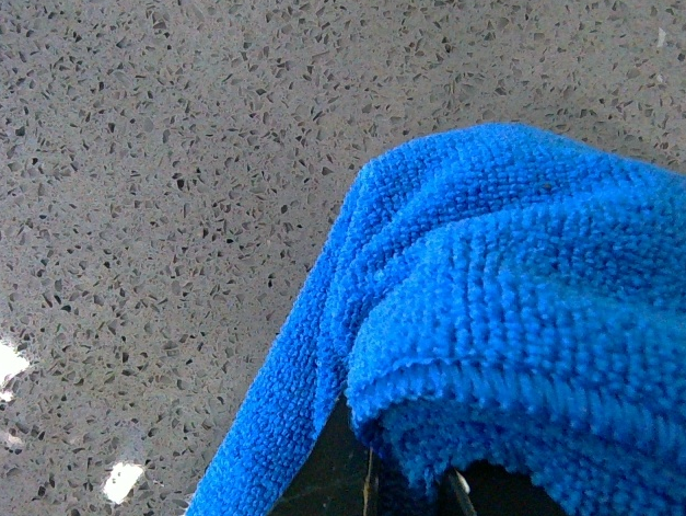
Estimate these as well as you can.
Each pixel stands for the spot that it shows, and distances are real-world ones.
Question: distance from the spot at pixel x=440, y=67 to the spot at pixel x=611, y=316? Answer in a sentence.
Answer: The real-world distance between the spot at pixel x=440, y=67 and the spot at pixel x=611, y=316 is approximately 0.099 m.

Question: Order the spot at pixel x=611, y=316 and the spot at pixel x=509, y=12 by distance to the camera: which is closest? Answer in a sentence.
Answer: Between the spot at pixel x=611, y=316 and the spot at pixel x=509, y=12, the one that comes first in depth is the spot at pixel x=611, y=316.

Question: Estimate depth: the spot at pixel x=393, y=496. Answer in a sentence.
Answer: Seen from the camera, the spot at pixel x=393, y=496 lies at a depth of 0.070 m.

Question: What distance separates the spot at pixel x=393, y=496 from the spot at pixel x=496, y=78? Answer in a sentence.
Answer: The direct distance between the spot at pixel x=393, y=496 and the spot at pixel x=496, y=78 works out to 0.120 m.

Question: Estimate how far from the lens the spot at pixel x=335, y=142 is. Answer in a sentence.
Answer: Measured from the camera, the spot at pixel x=335, y=142 is 0.132 m away.

